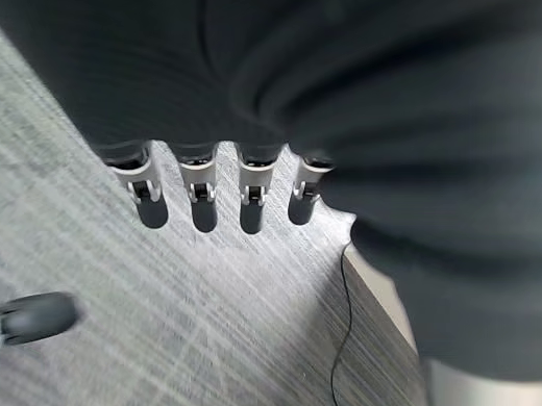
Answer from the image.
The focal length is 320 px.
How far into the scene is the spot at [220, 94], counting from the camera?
6.4 centimetres
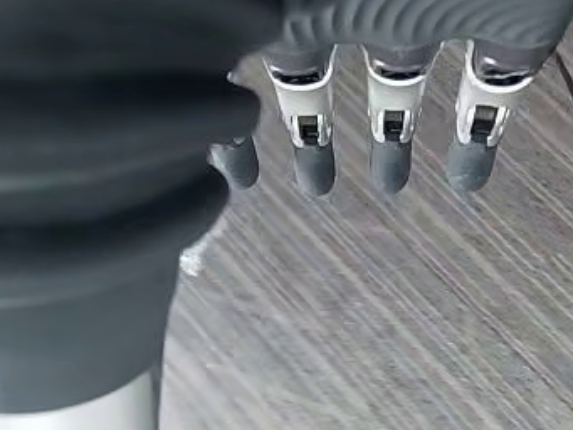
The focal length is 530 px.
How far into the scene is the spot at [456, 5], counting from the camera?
8.8 centimetres
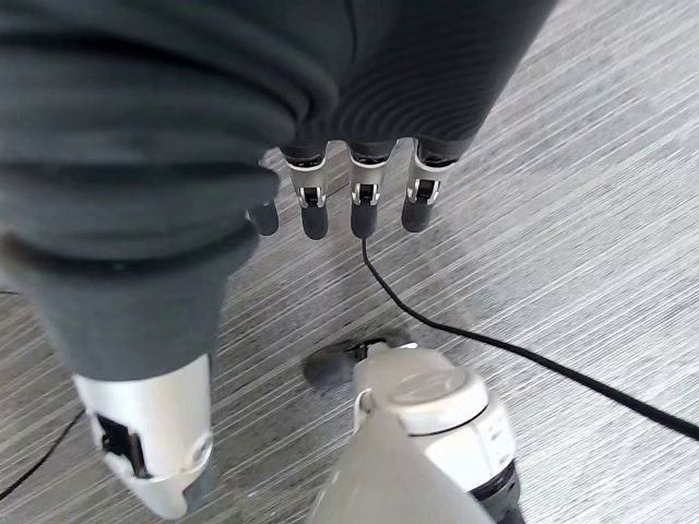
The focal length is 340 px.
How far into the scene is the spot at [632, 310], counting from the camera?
52.9 centimetres
